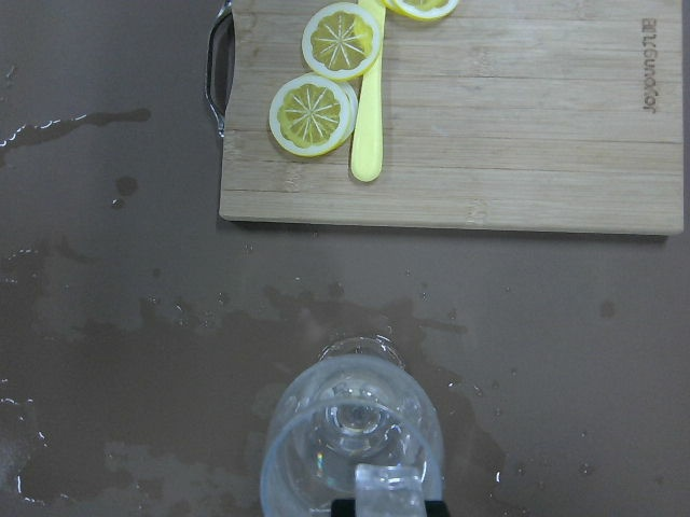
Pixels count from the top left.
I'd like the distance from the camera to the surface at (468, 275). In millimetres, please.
The camera is 368 millimetres from the surface at (468, 275).
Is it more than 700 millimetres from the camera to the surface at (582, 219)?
no
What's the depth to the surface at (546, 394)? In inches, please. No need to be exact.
Its depth is about 14 inches.
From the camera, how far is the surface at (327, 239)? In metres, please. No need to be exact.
Around 0.38 metres.
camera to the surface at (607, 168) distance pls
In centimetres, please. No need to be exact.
35 centimetres from the camera.
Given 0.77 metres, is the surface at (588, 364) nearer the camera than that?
yes
